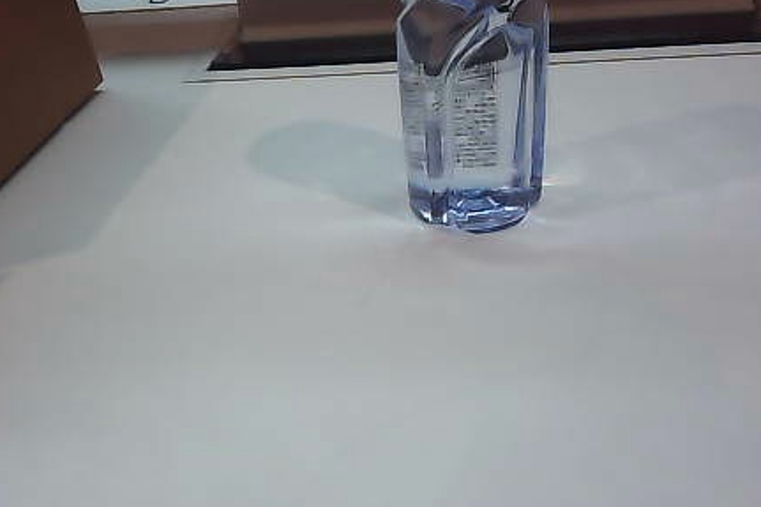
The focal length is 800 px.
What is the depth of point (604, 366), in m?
0.286
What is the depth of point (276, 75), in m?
0.545
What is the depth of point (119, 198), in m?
0.431
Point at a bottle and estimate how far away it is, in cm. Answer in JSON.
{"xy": [474, 45], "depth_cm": 31.8}
